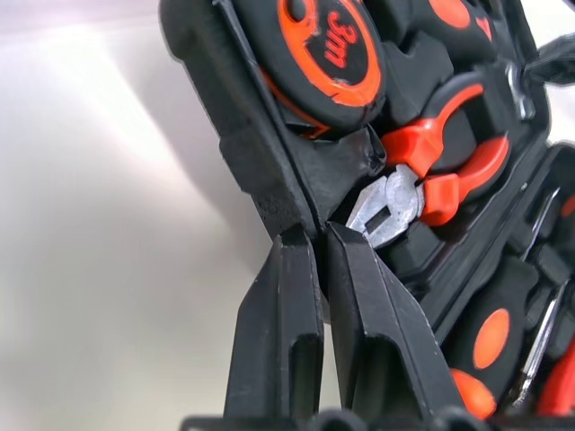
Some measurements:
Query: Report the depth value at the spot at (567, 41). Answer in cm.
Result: 20.5 centimetres
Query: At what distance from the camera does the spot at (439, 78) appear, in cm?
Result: 14.2 centimetres
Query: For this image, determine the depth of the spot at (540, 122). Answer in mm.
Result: 196 millimetres
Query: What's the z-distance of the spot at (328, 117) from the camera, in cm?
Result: 10.0 centimetres
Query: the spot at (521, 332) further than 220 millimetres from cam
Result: nope
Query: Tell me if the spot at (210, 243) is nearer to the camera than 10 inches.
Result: yep
